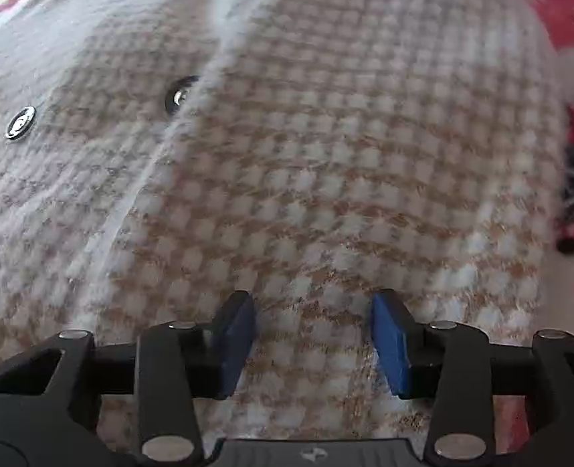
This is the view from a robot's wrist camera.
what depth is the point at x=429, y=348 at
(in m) Around 0.092 meters.
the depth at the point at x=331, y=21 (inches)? Roughly 8.6 inches from the viewpoint.
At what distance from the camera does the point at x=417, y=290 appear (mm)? 143 millimeters, roughly.
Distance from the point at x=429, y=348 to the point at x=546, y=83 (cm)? About 15.6 centimeters, straight-line.
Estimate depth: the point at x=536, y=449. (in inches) I'd say 2.2 inches.
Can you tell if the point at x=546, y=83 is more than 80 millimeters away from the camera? yes
